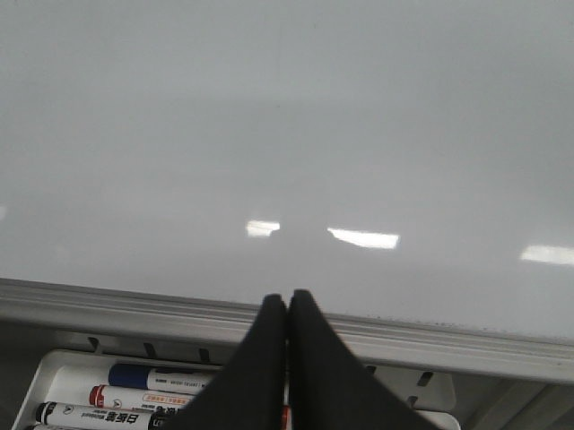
depth of the white tray at 53,377 relative to the rail at 134,309, how much more
Roughly is fine. Answer in a sentence. How much farther the white tray at 53,377 is than the rail at 134,309 from the camera: 13 cm.
Taking depth into account, what's the distance between the white tray at 53,377 and the rail at 134,309? Roughly is fine. Answer in a sentence. Taking depth into account, the white tray at 53,377 and the rail at 134,309 are 19 cm apart.
Can you tell how far pixel 287,79 is from the camera? Roughly is fine. Tell me briefly. The camera depth at pixel 287,79 is 22 cm.
Estimate the real-world distance between pixel 456,238 and pixel 122,196. Roughly is fine. Answer in a sentence. A string stretched from pixel 456,238 to pixel 122,196 would measure 16 cm.
Say the depth of pixel 553,38. Roughly is fine. Tell me briefly. The camera's distance to pixel 553,38 comes out to 23 cm.
How long would a straight line from pixel 137,73 to pixel 553,38 be? Roughly is fine. Tell me briefly. The distance from pixel 137,73 to pixel 553,38 is 21 cm.
At what distance from the camera does pixel 29,165 appear? Roughly is fine. Answer in a sentence. Relative to the camera, pixel 29,165 sits at a depth of 21 cm.
Estimate, in the real 3D scene, the distance from pixel 287,79 to pixel 29,165. Roughly is fine. Answer in a sentence. A straight line from pixel 287,79 to pixel 29,165 would be 13 cm long.
